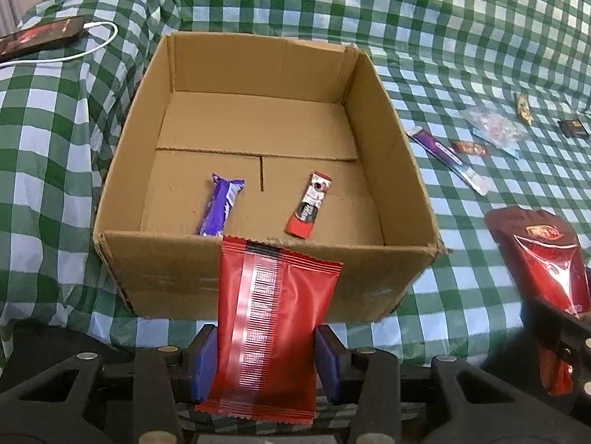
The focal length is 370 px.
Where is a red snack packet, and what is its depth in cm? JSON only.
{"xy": [274, 295], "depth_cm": 15.7}
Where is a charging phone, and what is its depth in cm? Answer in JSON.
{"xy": [61, 33], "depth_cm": 35.8}
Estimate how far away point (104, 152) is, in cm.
42.0
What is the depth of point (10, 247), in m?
0.25
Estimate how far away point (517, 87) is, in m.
0.69
